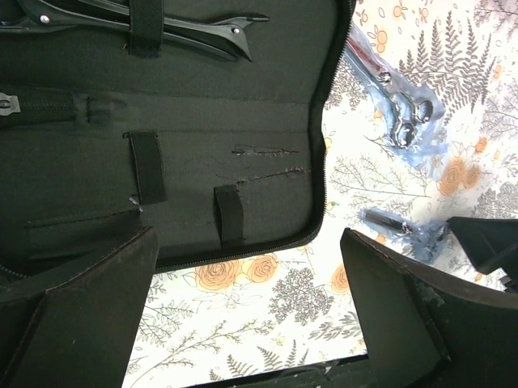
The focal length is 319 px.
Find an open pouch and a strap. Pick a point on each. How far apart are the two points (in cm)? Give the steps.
Open pouch: at (202, 161), depth ~ 20.3 cm
Strap: at (145, 25), depth ~ 15.3 cm
Difference across the image ~ 6.4 cm
Depth difference = 20.3 - 15.3 = 5.0 cm
Total distance = sqrt(difference across the image**2 + depth difference**2) = sqrt(6.4**2 + 5.0**2) = 8.1 cm
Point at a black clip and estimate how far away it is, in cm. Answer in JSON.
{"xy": [202, 28], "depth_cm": 16.5}
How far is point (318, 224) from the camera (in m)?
0.24
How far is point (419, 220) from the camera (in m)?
0.36
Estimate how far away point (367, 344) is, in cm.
11.8
